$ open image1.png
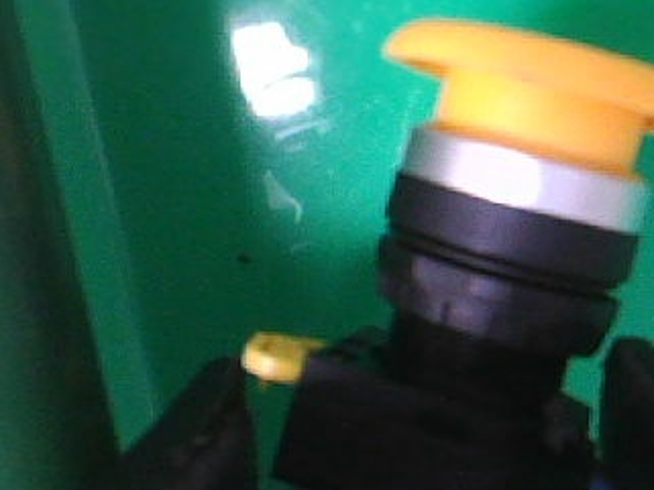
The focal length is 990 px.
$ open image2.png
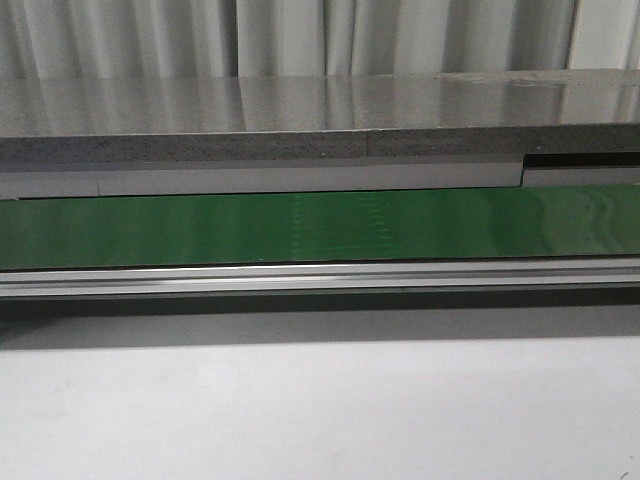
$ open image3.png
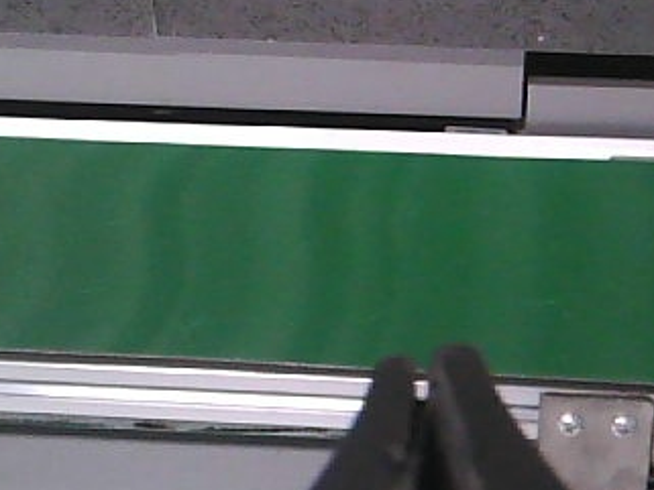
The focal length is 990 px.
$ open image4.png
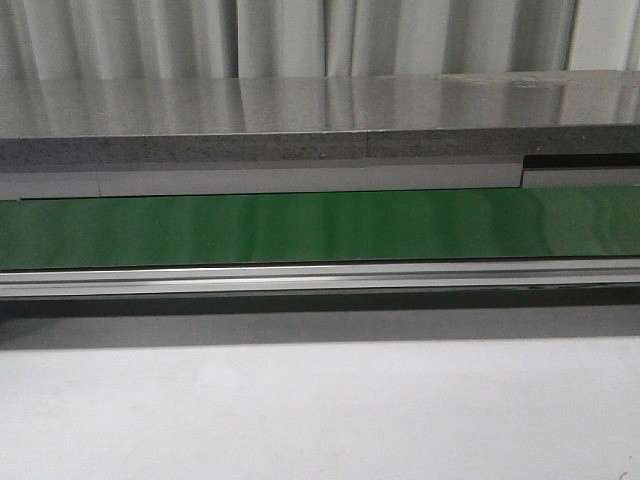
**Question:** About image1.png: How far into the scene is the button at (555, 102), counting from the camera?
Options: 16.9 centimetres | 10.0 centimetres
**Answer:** 10.0 centimetres

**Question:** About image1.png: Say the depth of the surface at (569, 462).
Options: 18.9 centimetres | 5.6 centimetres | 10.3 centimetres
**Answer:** 10.3 centimetres

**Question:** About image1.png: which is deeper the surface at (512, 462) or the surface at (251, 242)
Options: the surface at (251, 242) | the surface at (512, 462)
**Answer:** the surface at (251, 242)

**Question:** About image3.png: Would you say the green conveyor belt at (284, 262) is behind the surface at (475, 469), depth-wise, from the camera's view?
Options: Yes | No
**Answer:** Yes

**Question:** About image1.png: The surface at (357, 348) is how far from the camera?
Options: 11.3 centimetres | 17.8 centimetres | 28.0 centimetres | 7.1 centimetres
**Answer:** 11.3 centimetres

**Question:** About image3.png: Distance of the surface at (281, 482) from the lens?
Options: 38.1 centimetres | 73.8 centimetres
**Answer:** 38.1 centimetres

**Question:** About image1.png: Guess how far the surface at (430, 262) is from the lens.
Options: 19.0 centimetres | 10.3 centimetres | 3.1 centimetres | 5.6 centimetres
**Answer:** 10.3 centimetres

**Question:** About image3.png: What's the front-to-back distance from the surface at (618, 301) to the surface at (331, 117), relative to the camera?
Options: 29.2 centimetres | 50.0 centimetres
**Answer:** 29.2 centimetres

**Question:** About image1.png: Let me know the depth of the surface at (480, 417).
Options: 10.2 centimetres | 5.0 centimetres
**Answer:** 10.2 centimetres

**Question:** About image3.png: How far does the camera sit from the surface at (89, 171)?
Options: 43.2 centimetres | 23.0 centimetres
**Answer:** 43.2 centimetres

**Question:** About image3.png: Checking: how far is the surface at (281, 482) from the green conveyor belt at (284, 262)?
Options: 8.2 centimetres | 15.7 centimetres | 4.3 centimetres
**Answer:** 8.2 centimetres

